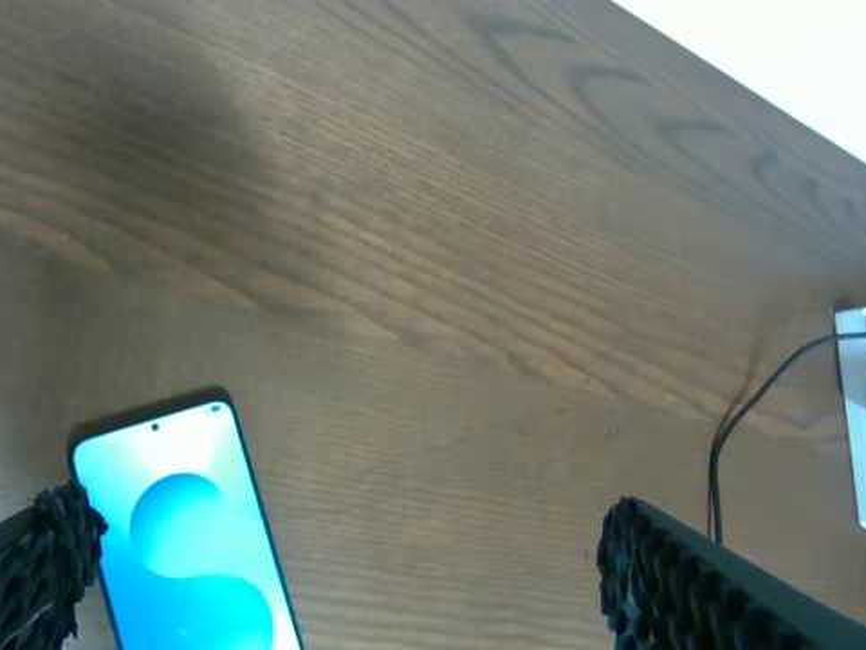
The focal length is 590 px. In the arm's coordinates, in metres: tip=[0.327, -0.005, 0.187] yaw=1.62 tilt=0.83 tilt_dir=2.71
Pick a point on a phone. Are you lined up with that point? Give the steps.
Phone: pixel (193, 587)
Going straight down, the gripper lands at: (152, 498)
Error right in the picture ~ 0.022 m
Error up in the picture ~ -0.038 m
Picture right, in the arm's axes = (cos(yaw), sin(yaw)) = (cos(1.62), sin(1.62)) = (-0.049, 0.999)
Picture up, in the arm's axes = (-sin(yaw), cos(yaw)) = (-0.999, -0.049)
Move = error right * picture right + error up * picture up = 0.022 * (-0.049, 0.999) + (-0.038) * (-0.999, -0.049) = (0.037, 0.024) m
Target = tip + move = (0.327, -0.005) + (0.037, 0.024) = (0.364, 0.019) m
Length of the move = sqrt(0.037**2 + 0.024**2) = 0.044 m
Lined up (within 0.02 m)? 0.044 >= 0.02, so no
